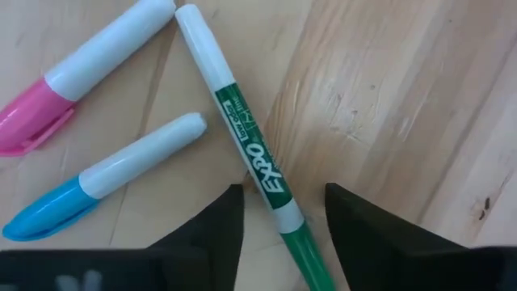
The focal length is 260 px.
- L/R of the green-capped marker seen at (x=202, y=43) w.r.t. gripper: left
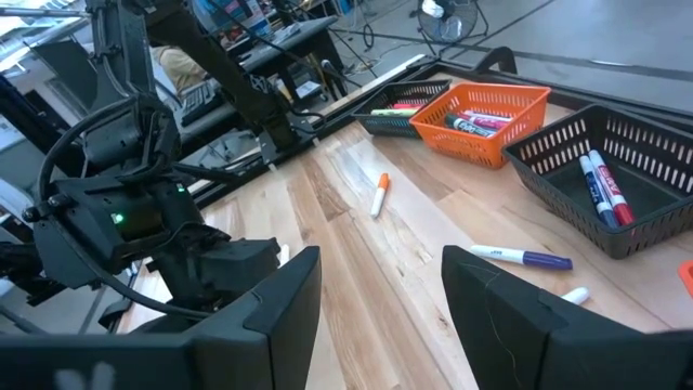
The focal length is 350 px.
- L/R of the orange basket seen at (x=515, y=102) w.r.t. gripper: right
